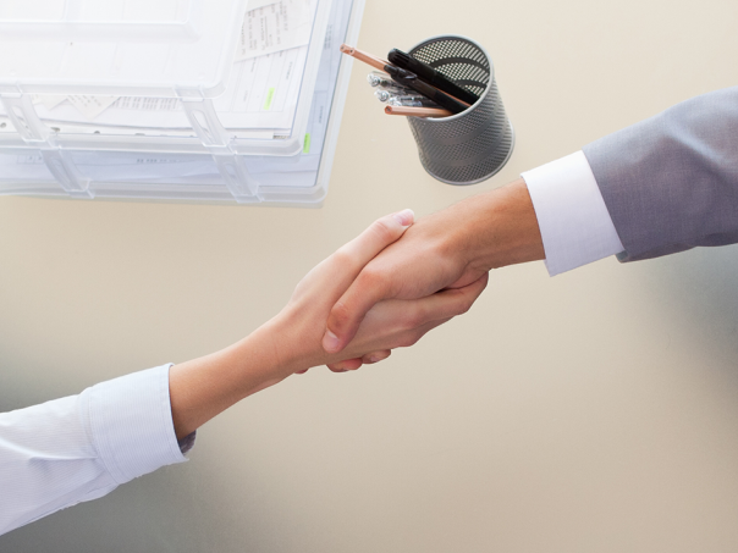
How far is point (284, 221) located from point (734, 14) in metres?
0.57

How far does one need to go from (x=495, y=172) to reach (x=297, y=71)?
252mm

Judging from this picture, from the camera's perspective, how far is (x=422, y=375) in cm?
86

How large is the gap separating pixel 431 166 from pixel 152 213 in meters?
0.35

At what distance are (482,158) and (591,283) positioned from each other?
180 mm

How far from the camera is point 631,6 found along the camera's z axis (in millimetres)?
968

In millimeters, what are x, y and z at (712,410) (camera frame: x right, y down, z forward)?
(332, 130, 783)

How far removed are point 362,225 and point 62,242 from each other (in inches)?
15.2

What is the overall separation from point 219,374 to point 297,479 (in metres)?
0.14

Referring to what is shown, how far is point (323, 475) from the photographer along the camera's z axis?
0.84m

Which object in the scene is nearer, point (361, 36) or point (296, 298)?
point (296, 298)

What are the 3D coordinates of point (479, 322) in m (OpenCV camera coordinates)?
(0.12, 0.05, 0.87)

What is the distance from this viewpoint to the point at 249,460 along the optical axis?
0.86 meters

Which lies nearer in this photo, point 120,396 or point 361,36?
point 120,396

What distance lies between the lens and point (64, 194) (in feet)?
3.37

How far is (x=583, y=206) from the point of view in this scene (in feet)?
2.57

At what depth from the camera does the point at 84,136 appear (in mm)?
937

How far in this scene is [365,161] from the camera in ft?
3.18

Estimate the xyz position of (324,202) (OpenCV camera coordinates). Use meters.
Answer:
(-0.05, -0.09, 0.96)

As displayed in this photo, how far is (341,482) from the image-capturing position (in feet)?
2.73

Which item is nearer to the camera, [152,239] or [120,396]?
[120,396]
